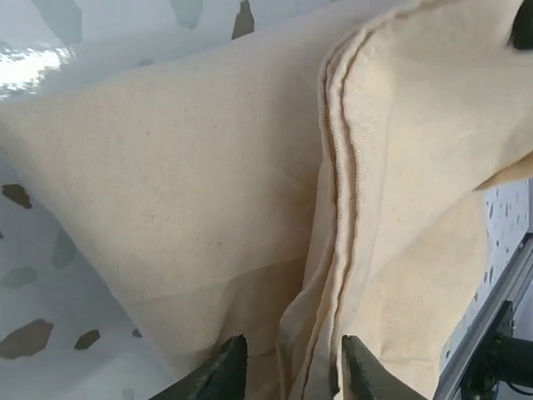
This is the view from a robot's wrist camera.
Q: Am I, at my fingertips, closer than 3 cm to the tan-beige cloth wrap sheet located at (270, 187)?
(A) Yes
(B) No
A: B
